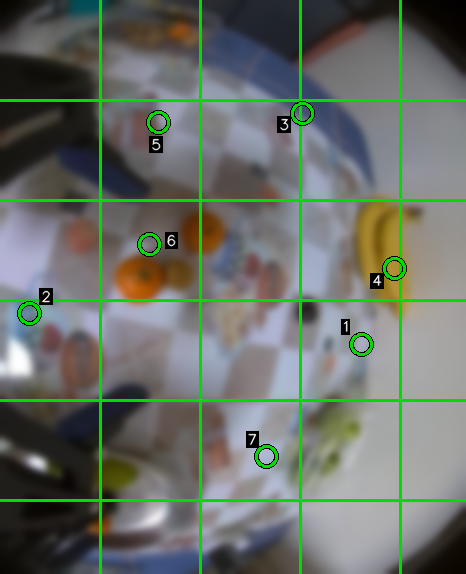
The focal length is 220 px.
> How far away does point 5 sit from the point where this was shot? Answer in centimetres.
18.2 cm.
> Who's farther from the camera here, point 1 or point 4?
Point 1.
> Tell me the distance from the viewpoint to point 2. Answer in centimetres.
13.5 cm.
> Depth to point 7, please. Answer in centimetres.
23.5 cm.
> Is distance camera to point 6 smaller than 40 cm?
Yep.
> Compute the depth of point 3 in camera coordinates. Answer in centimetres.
28.2 cm.
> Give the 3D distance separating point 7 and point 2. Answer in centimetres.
32.4 cm.
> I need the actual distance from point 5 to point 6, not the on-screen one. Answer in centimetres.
14.2 cm.
